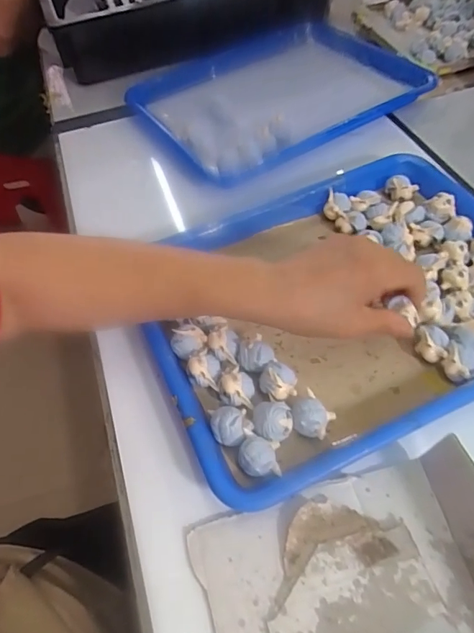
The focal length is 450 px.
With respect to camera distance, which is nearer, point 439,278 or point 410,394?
point 410,394

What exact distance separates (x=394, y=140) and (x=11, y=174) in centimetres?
102.2

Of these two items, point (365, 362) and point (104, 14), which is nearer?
point (365, 362)

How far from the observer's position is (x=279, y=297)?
307mm

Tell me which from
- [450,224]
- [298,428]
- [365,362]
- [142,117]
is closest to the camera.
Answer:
[298,428]

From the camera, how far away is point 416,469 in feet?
1.049

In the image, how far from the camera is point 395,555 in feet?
0.939

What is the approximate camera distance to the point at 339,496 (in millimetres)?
311

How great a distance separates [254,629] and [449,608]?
0.113 metres

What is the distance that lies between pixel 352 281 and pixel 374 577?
0.183 m

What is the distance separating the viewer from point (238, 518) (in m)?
0.301

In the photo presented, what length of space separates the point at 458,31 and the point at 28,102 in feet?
2.442

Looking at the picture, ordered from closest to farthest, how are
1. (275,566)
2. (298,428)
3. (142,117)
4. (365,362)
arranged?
(275,566) < (298,428) < (365,362) < (142,117)

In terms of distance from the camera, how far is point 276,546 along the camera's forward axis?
0.290m

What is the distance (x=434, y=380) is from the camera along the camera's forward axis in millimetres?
359

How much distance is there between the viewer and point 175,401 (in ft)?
1.070

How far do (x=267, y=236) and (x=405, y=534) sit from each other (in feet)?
0.917

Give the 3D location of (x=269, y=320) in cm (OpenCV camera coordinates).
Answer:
(2.2, 0.2, 31.6)

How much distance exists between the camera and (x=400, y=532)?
0.292 metres

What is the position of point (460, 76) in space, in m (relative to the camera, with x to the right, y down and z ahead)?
(0.305, -0.330, 0.645)

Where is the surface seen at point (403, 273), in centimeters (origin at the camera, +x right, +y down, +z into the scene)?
(11.4, -3.0, 32.5)

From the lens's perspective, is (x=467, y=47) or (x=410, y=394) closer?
(x=410, y=394)

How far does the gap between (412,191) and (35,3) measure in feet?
2.065
